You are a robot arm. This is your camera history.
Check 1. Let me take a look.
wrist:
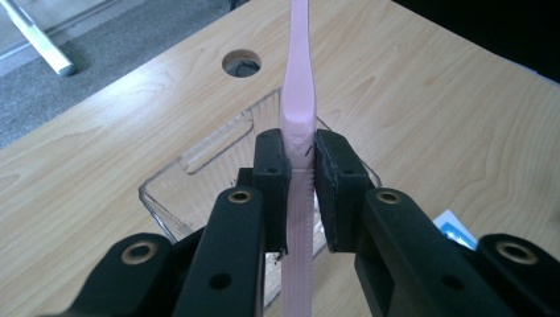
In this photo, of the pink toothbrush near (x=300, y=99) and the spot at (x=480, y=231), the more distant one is the spot at (x=480, y=231).
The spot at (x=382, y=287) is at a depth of 7 centimetres.
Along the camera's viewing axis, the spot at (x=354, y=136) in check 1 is 31 centimetres out.
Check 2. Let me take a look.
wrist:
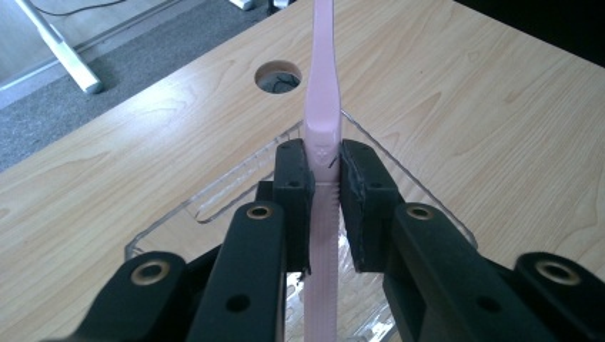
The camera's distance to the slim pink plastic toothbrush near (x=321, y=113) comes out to 10 centimetres.
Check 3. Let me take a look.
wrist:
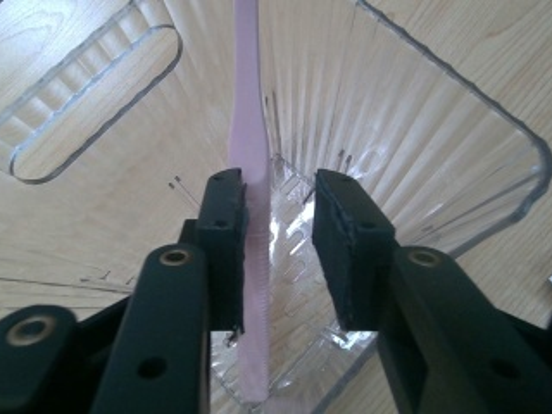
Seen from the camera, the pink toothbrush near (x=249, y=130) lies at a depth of 9 centimetres.
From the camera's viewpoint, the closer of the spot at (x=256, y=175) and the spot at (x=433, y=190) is the spot at (x=256, y=175).
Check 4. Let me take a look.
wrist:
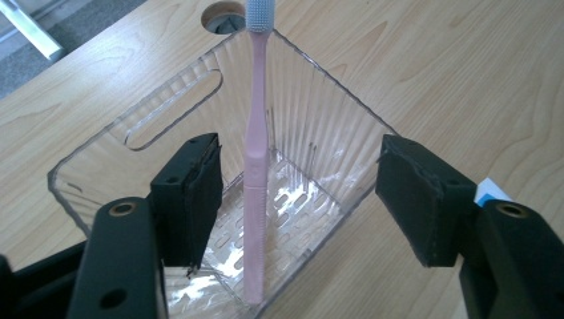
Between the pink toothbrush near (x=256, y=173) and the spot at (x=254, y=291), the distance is 8 centimetres.
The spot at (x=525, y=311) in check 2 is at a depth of 5 centimetres.
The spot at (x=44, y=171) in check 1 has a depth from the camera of 28 centimetres.
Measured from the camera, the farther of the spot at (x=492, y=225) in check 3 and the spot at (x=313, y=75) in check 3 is the spot at (x=313, y=75) in check 3.
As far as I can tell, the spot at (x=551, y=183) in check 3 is 18 centimetres from the camera.
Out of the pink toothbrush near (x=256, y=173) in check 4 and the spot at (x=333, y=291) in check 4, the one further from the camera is the spot at (x=333, y=291) in check 4.
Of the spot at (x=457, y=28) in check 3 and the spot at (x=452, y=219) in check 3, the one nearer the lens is the spot at (x=452, y=219) in check 3.
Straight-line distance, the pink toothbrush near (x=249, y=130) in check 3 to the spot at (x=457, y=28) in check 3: 18 centimetres.
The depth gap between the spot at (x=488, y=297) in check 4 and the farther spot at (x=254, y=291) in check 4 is 11 centimetres.
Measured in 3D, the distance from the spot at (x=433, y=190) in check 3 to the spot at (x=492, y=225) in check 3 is 3 centimetres.
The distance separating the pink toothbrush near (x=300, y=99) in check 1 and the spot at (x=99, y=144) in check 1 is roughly 27 centimetres.
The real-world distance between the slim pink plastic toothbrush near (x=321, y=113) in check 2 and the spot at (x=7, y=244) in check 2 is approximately 27 centimetres.
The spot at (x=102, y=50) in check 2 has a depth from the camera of 123 centimetres.
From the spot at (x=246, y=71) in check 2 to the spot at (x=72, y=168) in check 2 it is 18 centimetres.
